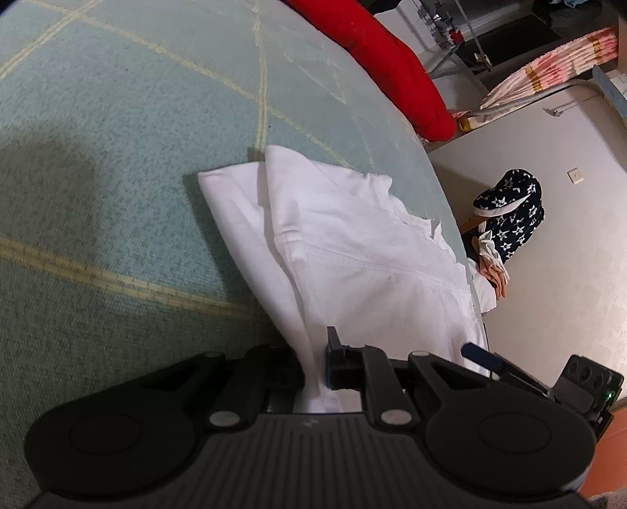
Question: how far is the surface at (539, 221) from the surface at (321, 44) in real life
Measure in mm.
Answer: about 1387 mm

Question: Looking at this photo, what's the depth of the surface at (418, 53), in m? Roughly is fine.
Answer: about 2.01 m

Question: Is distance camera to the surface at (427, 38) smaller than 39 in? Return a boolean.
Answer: false

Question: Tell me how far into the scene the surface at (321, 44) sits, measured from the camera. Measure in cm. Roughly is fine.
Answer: about 37 cm

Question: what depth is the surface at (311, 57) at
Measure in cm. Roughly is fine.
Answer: about 29 cm

